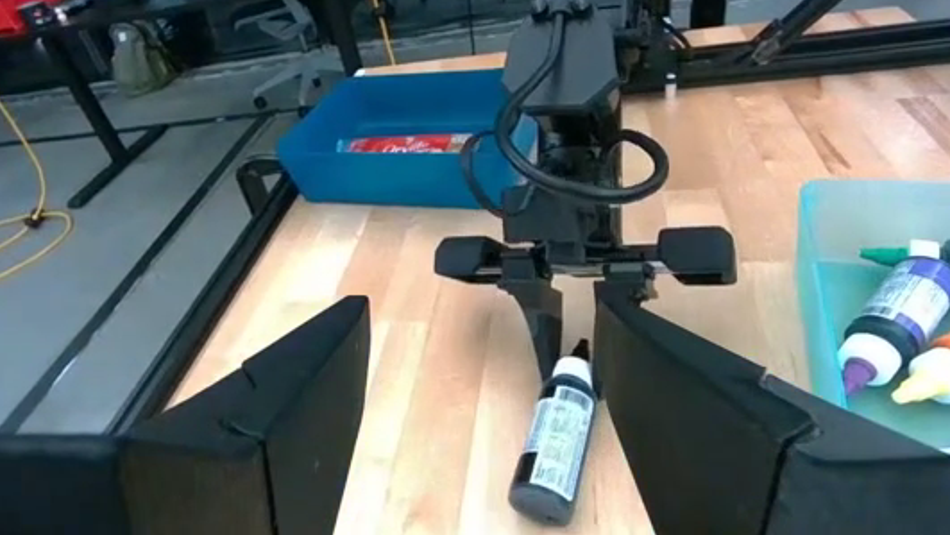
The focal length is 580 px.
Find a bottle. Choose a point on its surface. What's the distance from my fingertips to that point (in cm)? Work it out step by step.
Where the fingertips would meet: at (481, 323), depth ≈ 11.0 cm
Bottle: at (548, 475), depth ≈ 31.1 cm
Ahead = object depth - fingertip depth = 31.1 - 11.0 = 20.1 cm
Right of the fingertips ≈ 5.5 cm
Down from the fingertips ≈ 11.7 cm
Total distance = √(ahead² + right² + down²) = √(20.1² + 5.5² + 11.7²) = 23.9 cm
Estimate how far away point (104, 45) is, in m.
3.78
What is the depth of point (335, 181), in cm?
60.6
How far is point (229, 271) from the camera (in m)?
0.54
